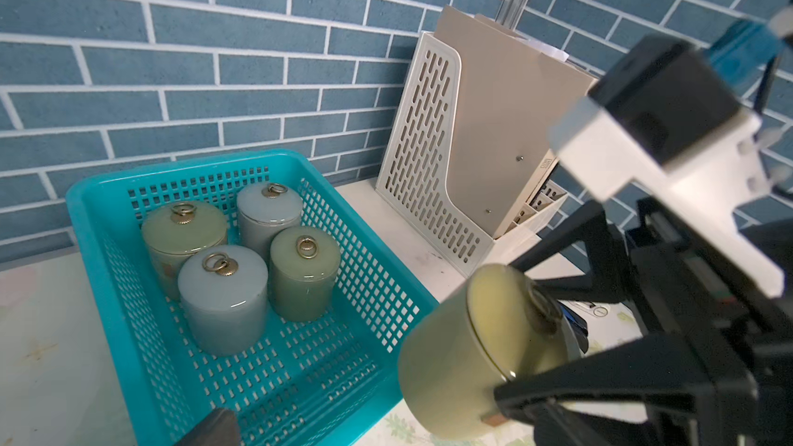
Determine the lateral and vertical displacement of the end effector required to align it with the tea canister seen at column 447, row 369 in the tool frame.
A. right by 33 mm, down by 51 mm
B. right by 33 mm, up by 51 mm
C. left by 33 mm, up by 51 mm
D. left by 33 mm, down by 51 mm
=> A
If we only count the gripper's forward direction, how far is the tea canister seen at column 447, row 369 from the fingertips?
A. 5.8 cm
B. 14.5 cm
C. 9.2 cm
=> A
